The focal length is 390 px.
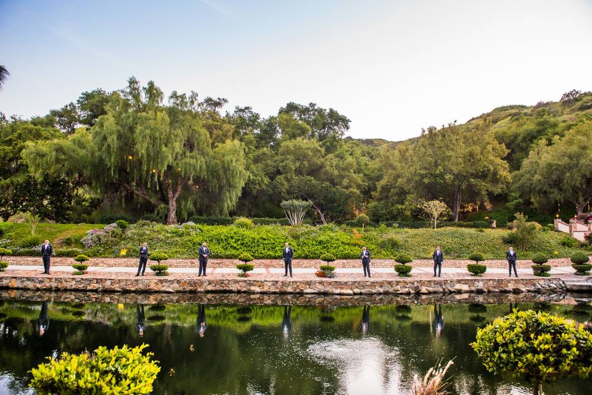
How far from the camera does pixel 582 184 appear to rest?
35438 mm

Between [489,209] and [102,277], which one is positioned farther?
[489,209]

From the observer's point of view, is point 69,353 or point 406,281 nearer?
point 69,353

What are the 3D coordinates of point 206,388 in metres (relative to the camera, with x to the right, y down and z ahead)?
(-1.66, 3.52, 7.23)

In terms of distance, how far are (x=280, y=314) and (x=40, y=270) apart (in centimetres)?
1205

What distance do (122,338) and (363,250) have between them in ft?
35.7

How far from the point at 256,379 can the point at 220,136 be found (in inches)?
1295

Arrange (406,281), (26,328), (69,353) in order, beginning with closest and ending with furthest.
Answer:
1. (69,353)
2. (26,328)
3. (406,281)

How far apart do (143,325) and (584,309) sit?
15185mm

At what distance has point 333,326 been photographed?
11.6m

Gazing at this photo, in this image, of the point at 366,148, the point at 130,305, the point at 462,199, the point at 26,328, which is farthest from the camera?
the point at 366,148

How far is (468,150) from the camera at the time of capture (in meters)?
36.7

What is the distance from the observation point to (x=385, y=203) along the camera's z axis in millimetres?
41688

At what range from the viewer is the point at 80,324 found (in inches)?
441

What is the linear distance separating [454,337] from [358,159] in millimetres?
42094

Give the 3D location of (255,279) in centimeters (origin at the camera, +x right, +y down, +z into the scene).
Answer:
(-170, 344, 1647)

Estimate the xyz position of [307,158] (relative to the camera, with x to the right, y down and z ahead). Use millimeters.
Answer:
(1289, -4354, 44250)

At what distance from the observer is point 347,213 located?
143 ft

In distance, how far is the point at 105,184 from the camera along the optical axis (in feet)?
93.5

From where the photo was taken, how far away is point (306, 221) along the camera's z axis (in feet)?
115

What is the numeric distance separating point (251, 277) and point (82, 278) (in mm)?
6866

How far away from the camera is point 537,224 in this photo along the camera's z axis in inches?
1044
